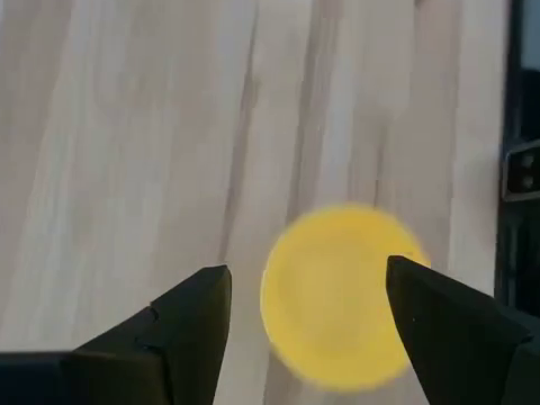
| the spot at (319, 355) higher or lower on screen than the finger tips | Lower. |
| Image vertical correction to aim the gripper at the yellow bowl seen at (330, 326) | Down. |
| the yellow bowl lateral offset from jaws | 3.4 cm to the right. |
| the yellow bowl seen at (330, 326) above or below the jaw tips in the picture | Below. |
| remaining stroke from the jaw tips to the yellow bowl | 13.3 cm. |
